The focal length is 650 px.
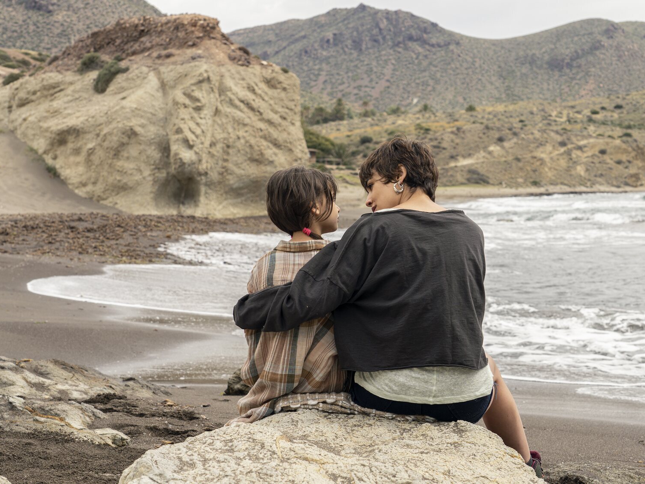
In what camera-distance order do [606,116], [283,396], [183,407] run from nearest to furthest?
[283,396] → [183,407] → [606,116]

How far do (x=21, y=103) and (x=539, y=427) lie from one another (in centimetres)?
2332

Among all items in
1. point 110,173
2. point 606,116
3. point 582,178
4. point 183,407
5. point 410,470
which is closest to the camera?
point 410,470

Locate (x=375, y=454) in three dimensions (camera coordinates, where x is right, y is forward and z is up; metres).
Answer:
(0.18, 2.19, -0.72)

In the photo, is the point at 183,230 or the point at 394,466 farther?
the point at 183,230

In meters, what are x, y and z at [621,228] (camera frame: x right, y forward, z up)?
(11.07, 23.44, 0.49)

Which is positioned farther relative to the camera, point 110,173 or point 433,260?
point 110,173

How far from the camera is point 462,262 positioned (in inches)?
93.3

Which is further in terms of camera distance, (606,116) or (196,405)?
(606,116)

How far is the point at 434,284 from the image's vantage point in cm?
233

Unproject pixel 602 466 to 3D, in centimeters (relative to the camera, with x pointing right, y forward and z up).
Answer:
(145, 328, -116)

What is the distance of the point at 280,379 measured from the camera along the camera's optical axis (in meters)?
2.53

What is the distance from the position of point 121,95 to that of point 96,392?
19669 millimetres

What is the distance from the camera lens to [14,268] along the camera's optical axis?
965 cm

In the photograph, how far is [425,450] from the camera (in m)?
2.24

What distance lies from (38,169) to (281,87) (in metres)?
8.75

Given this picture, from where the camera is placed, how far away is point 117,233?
1422cm

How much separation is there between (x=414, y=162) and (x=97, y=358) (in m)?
4.23

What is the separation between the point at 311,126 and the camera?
2633 inches

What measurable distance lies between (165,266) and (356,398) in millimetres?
9262

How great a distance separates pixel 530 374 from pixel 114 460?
4.12 meters

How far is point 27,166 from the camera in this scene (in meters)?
21.4

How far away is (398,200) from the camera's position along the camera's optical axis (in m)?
2.56
